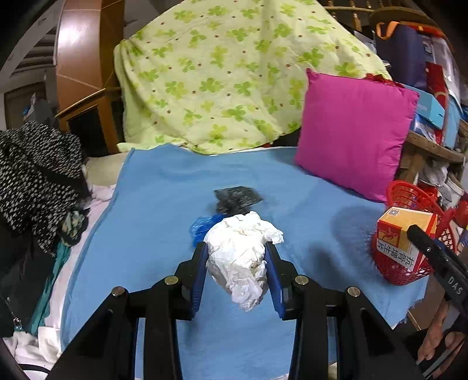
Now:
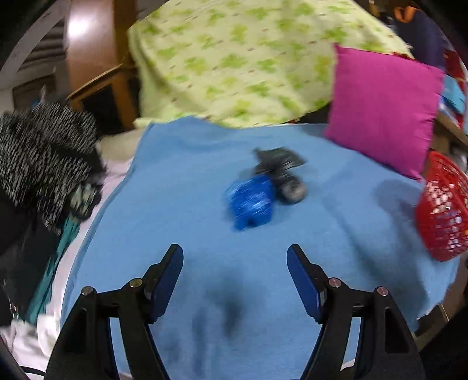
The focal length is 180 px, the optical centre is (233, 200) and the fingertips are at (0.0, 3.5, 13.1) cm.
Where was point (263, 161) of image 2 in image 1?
[223, 200]
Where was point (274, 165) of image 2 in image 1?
[231, 203]
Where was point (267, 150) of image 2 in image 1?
[228, 188]
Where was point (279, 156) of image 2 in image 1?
[238, 194]
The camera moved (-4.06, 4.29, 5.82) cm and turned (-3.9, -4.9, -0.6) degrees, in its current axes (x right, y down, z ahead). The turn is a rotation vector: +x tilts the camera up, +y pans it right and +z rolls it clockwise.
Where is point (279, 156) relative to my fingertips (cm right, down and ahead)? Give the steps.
Match in image 1: (238, 194)
Lens distortion: small
Corrected for the turn = (238, 194) rotated by (3.9, 4.9, 0.6) degrees = (254, 182)
Disparity in y = 182 - 156 = 26 px
Pixels from centre = 182 - 200 = -18 px
Depth = (focal length × move down - pixels from centre × move ahead) / disparity = (180 × 4.29 - (-18) × 5.82) / 26 = (772.2 - (-104.76)) / 26 = 876.96 / 26 = 33.7 cm
Right of the camera ≈ 8.9 cm
Down from the camera ≈ -8.7 cm
Offset = (right, down, depth) - fingertips = (8.9, -8.7, 33.7) - (0.0, 3.5, 13.1) = (8.9, -12.2, 20.6) cm
If I closed now, would that point be between the fingertips? no
